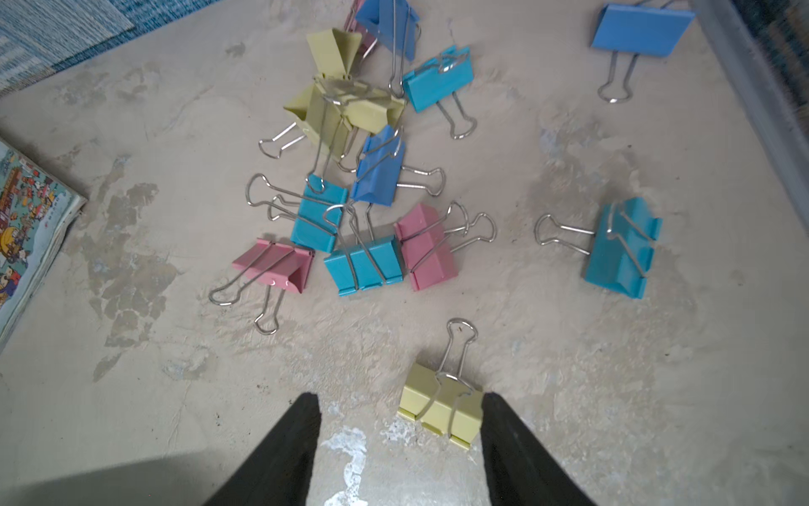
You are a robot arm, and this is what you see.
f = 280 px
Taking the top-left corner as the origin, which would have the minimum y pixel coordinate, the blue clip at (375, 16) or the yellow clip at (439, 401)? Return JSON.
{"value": "the blue clip"}

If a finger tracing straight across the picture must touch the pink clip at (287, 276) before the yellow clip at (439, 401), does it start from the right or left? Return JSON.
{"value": "left"}

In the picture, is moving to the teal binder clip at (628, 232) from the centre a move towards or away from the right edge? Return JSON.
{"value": "towards"}

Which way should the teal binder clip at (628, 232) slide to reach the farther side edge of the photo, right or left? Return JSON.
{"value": "left"}

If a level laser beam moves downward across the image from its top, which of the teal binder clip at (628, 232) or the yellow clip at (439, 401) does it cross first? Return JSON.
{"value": "the teal binder clip"}

